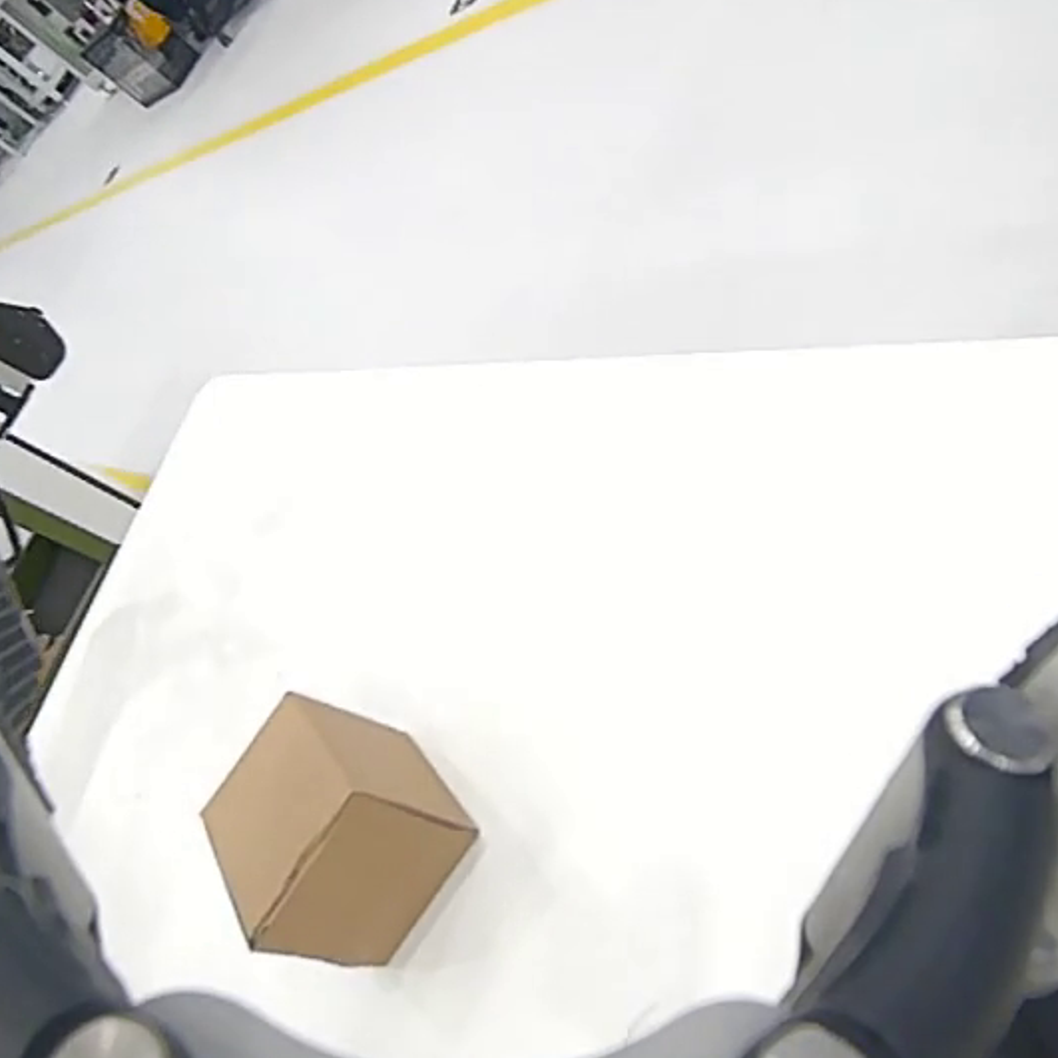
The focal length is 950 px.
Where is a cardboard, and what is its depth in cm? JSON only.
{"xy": [333, 827], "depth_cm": 40.7}
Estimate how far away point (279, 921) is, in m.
0.404
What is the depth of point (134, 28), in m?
3.772
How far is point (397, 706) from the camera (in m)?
0.530
